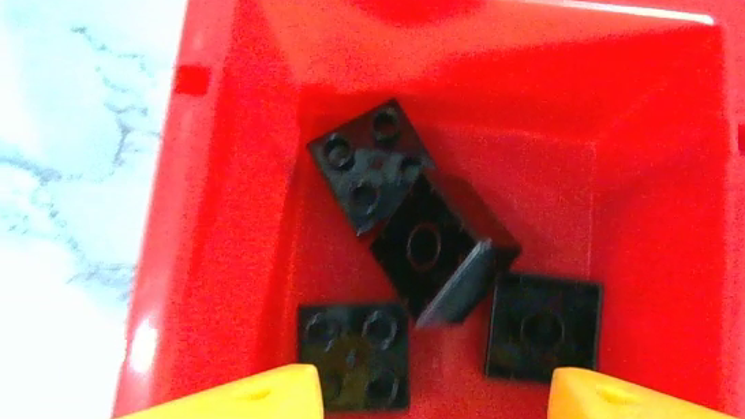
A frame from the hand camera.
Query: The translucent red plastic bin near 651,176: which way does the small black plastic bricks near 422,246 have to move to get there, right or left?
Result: Right.
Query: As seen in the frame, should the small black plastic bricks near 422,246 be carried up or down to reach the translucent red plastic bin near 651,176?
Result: Up.
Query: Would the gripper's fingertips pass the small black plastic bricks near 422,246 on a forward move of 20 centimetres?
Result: Yes.
